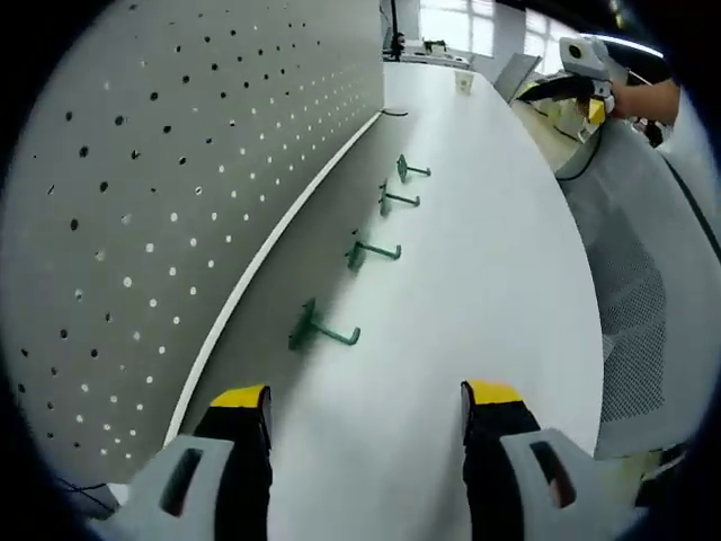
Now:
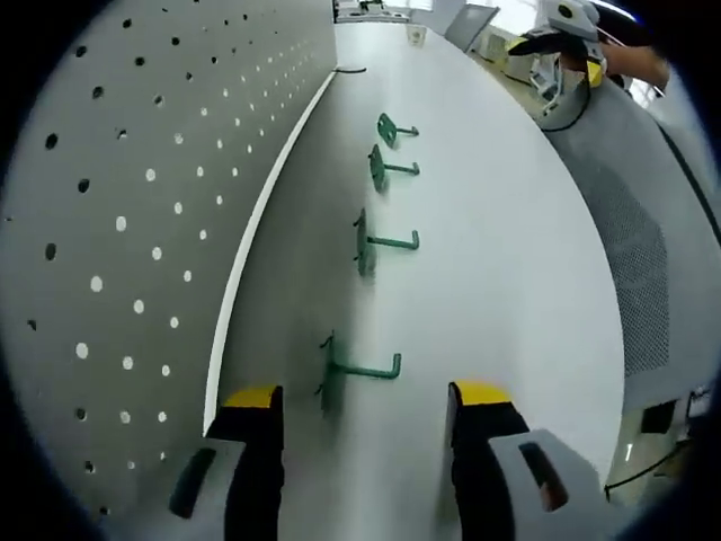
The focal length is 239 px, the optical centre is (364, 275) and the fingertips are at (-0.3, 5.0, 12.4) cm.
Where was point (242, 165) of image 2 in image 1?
[269, 193]
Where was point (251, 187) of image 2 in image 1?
[274, 211]
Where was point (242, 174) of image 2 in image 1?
[268, 200]
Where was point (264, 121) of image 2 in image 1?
[294, 159]
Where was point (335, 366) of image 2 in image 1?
[310, 323]
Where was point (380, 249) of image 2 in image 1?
[368, 254]
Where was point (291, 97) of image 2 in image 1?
[332, 132]
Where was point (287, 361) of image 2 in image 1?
[277, 312]
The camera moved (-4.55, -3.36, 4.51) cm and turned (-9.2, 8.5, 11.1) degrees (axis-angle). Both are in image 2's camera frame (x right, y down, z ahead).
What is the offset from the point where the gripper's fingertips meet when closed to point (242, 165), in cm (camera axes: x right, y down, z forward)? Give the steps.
Match in image 1: (269, 193)
Lens distortion: too large to triangulate
Estimated depth ≈ 14.2 cm
Right of the camera ≈ -8.7 cm
Down from the camera ≈ -7.9 cm
Offset = (right, down, depth) - fingertips = (-8.7, -7.9, 14.2) - (-0.3, 5.0, 12.4) = (-8.4, -12.9, 1.8) cm
Would the fingertips close on that exact spot? no
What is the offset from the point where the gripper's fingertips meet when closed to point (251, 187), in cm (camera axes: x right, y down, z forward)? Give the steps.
Match in image 1: (274, 211)
Lens distortion: too large to triangulate
Estimated depth ≈ 16.2 cm
Right of the camera ≈ -8.7 cm
Down from the camera ≈ -6.9 cm
Offset = (right, down, depth) - fingertips = (-8.7, -6.9, 16.2) - (-0.3, 5.0, 12.4) = (-8.4, -11.9, 3.8) cm
Would the fingertips close on that exact spot? no
